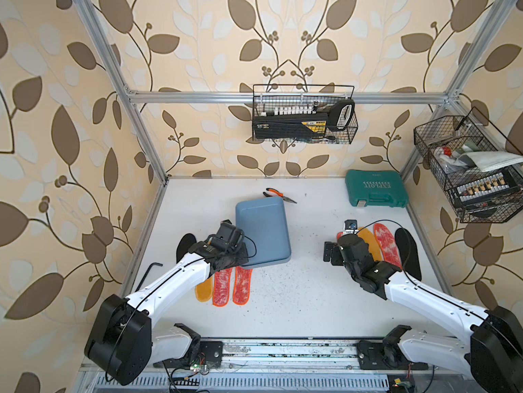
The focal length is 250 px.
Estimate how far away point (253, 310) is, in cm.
84.5
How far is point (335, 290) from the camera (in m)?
0.89
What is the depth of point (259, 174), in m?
1.25
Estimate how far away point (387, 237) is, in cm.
100.8
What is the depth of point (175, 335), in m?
0.60
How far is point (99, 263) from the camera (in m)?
0.82
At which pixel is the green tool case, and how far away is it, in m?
(365, 188), 1.129 m
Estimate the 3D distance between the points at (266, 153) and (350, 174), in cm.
41.4
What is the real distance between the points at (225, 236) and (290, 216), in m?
0.48
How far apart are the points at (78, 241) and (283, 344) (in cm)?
68.9
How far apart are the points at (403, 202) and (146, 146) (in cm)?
114.9
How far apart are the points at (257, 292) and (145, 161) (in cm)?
76.3
